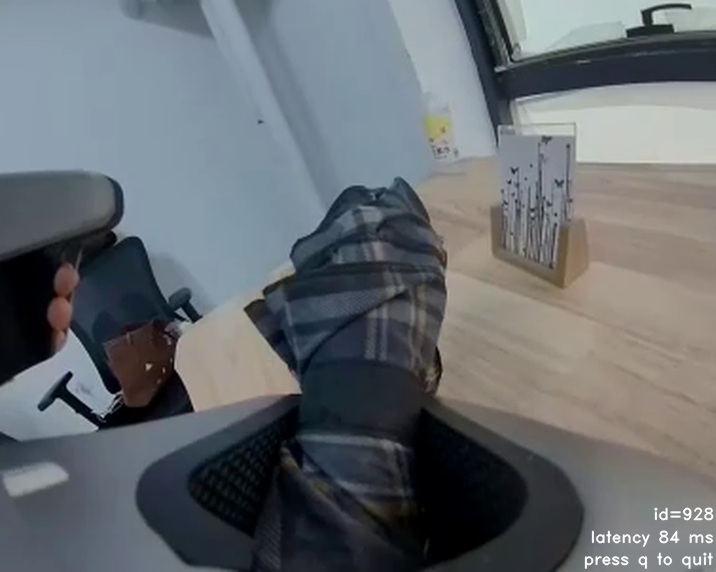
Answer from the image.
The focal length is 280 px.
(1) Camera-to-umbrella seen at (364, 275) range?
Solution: 10.2 cm.
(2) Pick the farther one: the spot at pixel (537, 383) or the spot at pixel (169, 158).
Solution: The spot at pixel (169, 158).
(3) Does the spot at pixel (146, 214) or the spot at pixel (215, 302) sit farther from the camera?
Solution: The spot at pixel (215, 302).
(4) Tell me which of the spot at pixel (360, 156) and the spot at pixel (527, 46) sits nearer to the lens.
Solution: The spot at pixel (527, 46).
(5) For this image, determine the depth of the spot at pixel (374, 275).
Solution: 10.2 cm.
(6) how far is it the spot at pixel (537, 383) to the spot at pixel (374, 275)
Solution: 16.2 cm.
